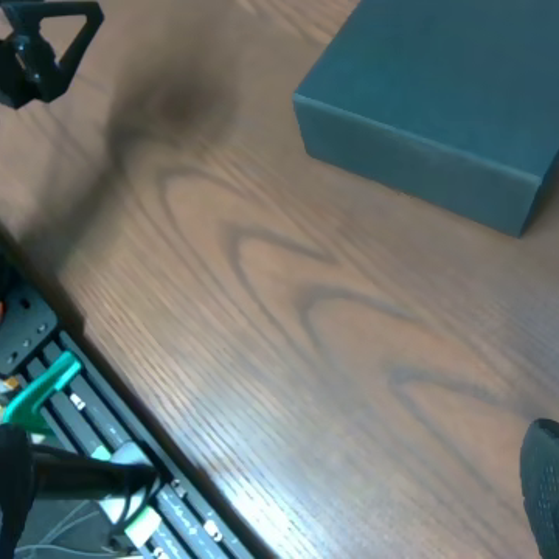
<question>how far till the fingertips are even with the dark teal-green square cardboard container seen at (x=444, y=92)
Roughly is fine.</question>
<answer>13 inches.</answer>
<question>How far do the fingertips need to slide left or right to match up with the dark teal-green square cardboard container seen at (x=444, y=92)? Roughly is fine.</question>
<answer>5 inches right.</answer>
